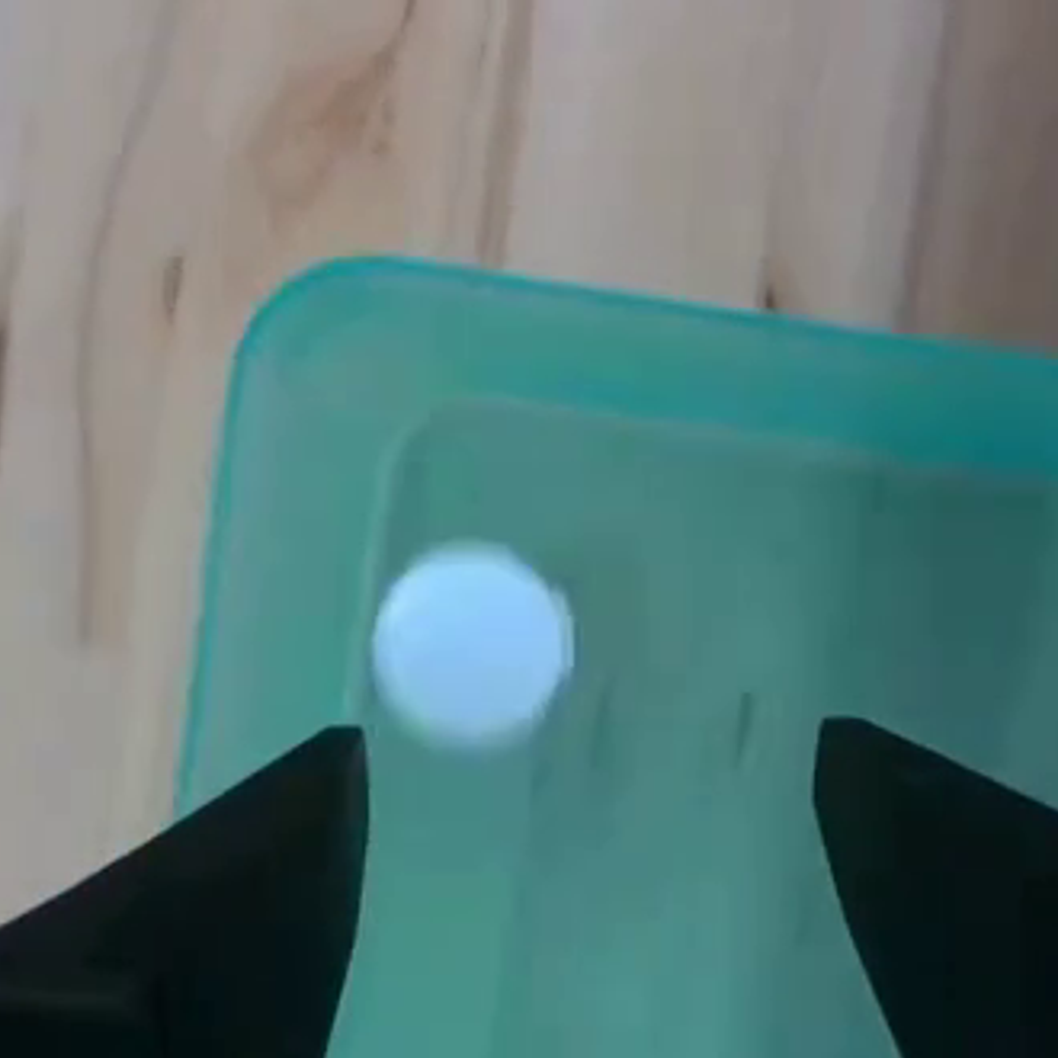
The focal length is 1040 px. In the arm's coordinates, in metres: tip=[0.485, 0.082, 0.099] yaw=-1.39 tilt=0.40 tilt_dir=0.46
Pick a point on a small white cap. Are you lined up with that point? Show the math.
Small white cap: at (469, 623)
Where the gripper would land: (599, 702)
Offset right in the image ≈ -0.017 m
Offset up in the image ≈ 0.015 m
Image right, in the arm's axes = (cos(yaw), sin(yaw)) = (cos(-1.39), sin(-1.39)) = (0.180, -0.984)
Image up, in the arm's axes = (-sin(yaw), cos(yaw)) = (0.984, 0.180)
Move = offset right × image right + offset up × image up = -0.017 × (0.180, -0.984) + 0.015 × (0.984, 0.180) = (0.012, 0.019) m
New position = tip + move = (0.485, 0.082) + (0.012, 0.019) = (0.497, 0.101) m
Distance to move = √(0.012² + 0.019²) = 0.022 m
Lined up (within 0.02 m)? 0.022 ≥ 0.02, so no
